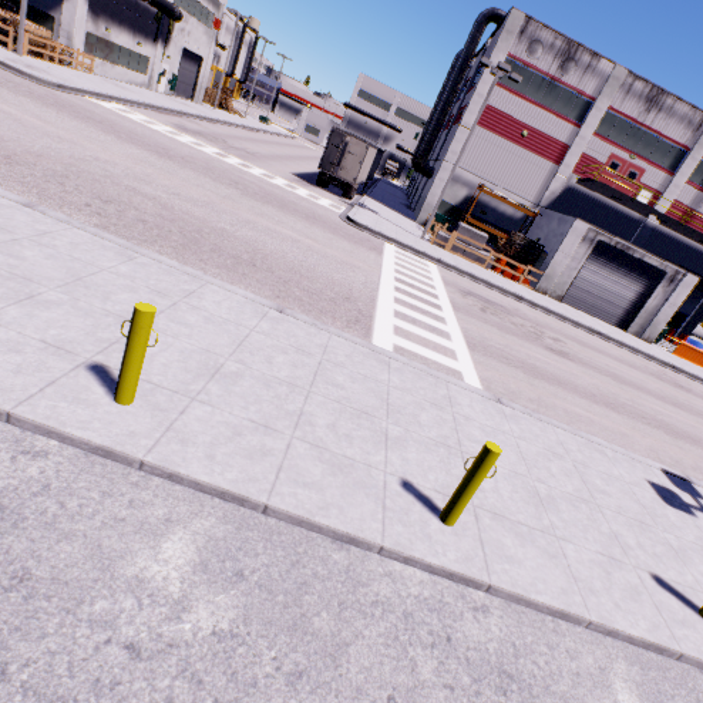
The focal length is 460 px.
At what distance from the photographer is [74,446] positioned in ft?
15.3

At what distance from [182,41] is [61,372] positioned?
51394mm

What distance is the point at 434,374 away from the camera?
9496 millimetres

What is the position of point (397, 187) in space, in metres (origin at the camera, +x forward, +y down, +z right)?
(71.91, -26.00, 7.55)

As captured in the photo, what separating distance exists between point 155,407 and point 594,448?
8.60 meters

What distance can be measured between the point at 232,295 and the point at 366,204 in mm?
25595

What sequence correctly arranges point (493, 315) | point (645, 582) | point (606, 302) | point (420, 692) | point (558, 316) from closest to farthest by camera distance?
point (420, 692) < point (645, 582) < point (493, 315) < point (558, 316) < point (606, 302)

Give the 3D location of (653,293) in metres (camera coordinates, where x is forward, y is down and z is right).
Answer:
(27.97, -3.69, 19.38)

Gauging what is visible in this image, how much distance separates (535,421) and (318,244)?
10.6m

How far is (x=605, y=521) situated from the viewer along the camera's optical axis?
6.99m

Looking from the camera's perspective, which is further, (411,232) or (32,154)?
(411,232)

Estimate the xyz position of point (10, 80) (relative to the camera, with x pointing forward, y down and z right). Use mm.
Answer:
(20672, -11673, -14576)

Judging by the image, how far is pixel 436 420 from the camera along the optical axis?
7.78m

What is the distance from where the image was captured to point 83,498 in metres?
4.20

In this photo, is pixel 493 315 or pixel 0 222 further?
pixel 493 315

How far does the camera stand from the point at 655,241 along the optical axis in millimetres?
34157

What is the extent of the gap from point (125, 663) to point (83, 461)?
2.00 meters

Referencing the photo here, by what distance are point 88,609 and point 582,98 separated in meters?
38.6

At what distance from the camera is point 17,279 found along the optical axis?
6639mm

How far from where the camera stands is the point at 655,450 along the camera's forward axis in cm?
1174

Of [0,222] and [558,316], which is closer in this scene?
[0,222]

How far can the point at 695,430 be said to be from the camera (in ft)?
50.0

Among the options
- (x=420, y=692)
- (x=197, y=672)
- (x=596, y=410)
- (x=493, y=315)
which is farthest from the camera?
(x=493, y=315)
